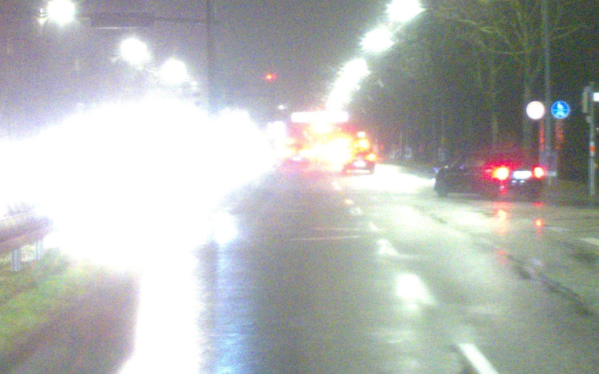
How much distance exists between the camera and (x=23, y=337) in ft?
35.6

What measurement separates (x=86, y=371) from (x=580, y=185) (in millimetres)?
43748

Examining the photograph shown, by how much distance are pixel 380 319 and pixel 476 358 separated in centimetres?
244

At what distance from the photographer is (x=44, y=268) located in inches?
601

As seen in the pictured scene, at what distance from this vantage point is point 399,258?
19.6 metres

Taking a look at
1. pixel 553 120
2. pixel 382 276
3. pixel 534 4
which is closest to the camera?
pixel 382 276

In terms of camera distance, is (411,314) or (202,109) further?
(202,109)

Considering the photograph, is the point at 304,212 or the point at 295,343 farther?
the point at 304,212

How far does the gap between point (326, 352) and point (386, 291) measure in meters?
4.71

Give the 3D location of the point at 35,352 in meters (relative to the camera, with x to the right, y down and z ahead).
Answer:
(-1.88, 1.17, 10.58)

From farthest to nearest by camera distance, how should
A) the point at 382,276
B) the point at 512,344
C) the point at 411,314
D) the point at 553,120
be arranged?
the point at 553,120 > the point at 382,276 > the point at 411,314 > the point at 512,344

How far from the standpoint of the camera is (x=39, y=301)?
12656 mm

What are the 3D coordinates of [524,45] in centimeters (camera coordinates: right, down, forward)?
(879, -546, 5739)

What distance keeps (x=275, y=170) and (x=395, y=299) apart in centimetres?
2780

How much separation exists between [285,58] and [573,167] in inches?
585

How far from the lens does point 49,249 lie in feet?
53.7

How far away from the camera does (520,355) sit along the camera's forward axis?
1102cm

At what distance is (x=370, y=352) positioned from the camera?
11293 millimetres

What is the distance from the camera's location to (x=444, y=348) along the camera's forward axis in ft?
38.2

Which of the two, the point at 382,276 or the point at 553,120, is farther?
the point at 553,120

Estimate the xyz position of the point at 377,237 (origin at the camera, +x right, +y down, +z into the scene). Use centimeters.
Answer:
(127, 81, 2414)

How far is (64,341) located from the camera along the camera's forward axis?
11728mm

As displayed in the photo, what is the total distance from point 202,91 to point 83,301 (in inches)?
1146
